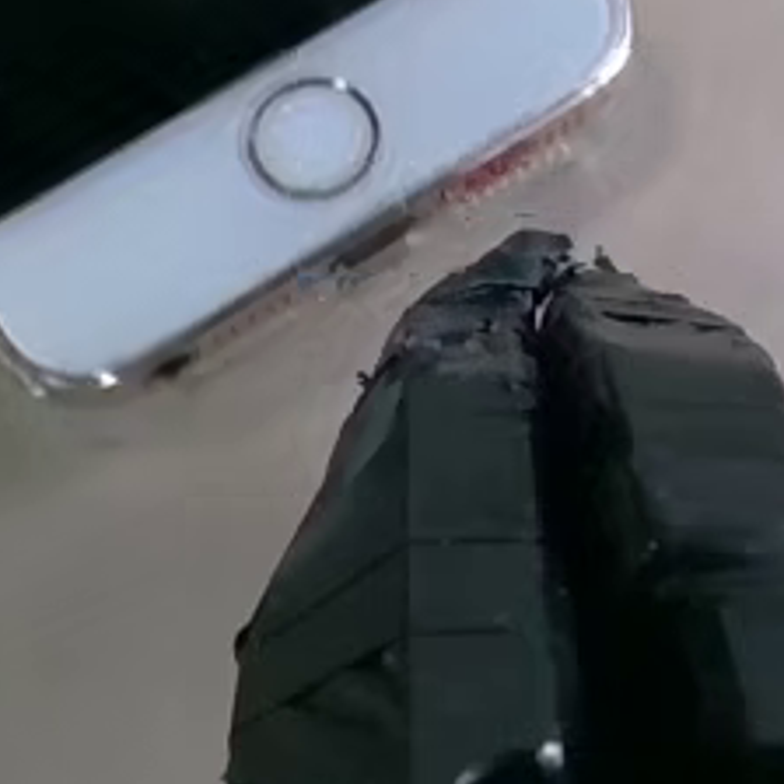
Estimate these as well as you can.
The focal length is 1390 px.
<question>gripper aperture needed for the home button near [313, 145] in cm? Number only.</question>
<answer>1.1</answer>
